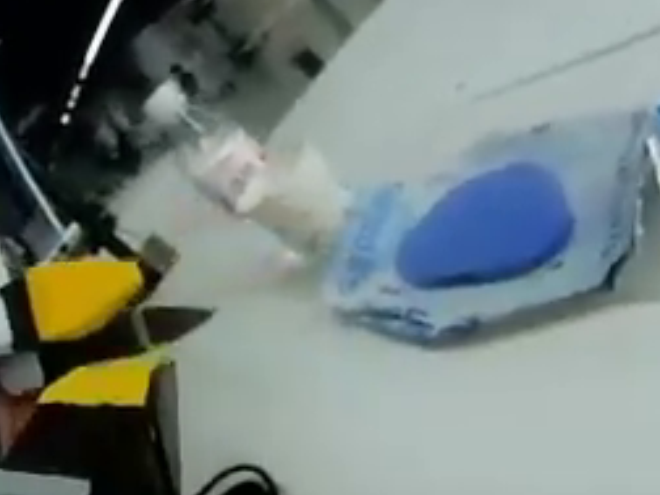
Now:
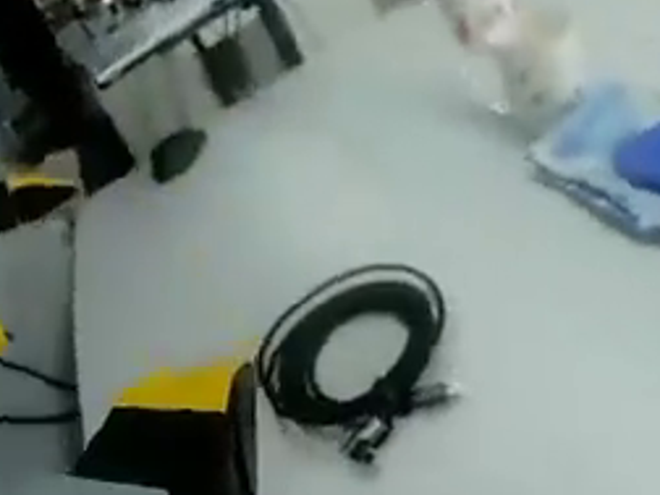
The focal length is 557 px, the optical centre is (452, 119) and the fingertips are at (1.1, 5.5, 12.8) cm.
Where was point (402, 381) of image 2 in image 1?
out of view
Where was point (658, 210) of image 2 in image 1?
[450, 306]
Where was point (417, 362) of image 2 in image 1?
out of view
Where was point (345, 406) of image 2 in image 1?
out of view
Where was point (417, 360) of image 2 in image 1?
out of view
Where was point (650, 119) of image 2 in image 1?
[425, 207]
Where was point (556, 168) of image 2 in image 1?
[347, 305]
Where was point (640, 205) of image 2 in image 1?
[432, 309]
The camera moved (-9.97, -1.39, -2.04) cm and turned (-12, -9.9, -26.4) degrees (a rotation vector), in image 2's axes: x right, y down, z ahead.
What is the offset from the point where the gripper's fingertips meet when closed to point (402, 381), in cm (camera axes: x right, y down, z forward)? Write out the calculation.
In image 1: out of view, so can't triangulate
Estimated depth ≈ 23.8 cm
Right of the camera ≈ -2.3 cm
Down from the camera ≈ 12.2 cm
From the fingertips = (right, down, depth) − fingertips = (-2.3, 12.2, 23.8) − (1.1, 5.5, 12.8) = (-3.4, 6.7, 11.0) cm
Would the fingertips close on that exact spot? no
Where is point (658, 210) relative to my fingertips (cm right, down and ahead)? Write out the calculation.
In image 1: (450, 306)
Lens distortion: too large to triangulate
Estimated depth ≈ 29.5 cm
Right of the camera ≈ 11.6 cm
Down from the camera ≈ 5.1 cm
From the fingertips = (right, down, depth) − fingertips = (11.6, 5.1, 29.5) − (1.1, 5.5, 12.8) = (10.5, -0.4, 16.7) cm
Would the fingertips close on that exact spot? no
